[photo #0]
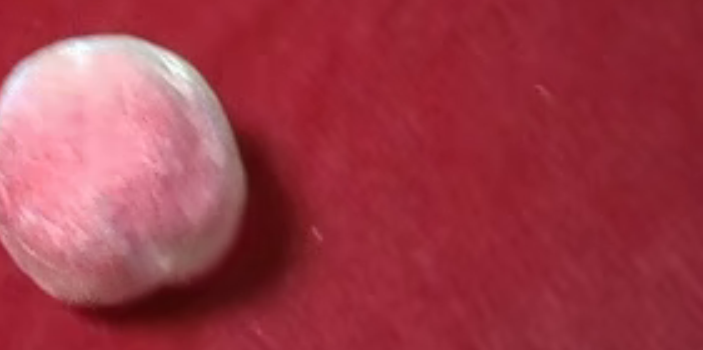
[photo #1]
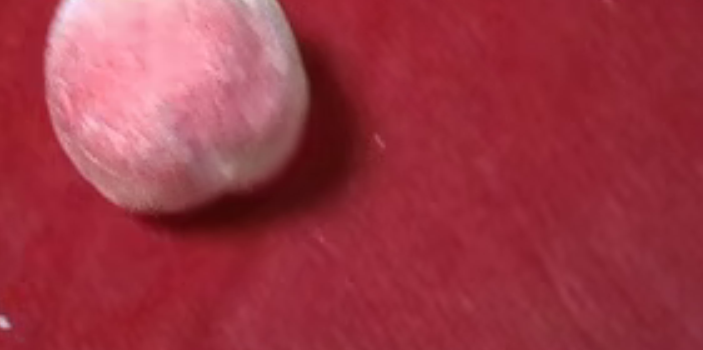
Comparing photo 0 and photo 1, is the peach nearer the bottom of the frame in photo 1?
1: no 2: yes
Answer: 1
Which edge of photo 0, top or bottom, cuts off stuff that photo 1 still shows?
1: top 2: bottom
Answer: 2
